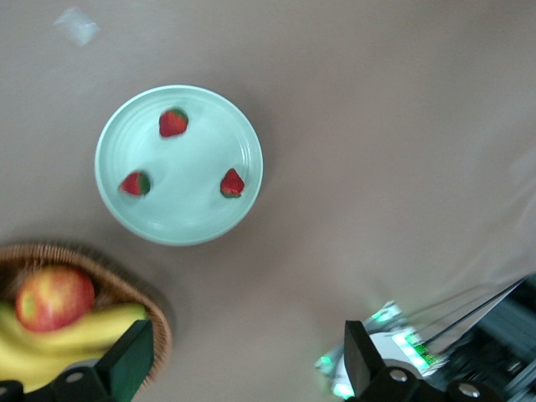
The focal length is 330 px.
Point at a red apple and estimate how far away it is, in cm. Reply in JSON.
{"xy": [54, 296], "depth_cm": 35.7}
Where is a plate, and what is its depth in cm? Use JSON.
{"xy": [189, 213], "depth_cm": 43.7}
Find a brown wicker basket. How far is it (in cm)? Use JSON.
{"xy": [135, 288], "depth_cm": 43.1}
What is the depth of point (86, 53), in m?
0.35
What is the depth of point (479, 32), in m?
0.49
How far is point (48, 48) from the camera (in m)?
0.34
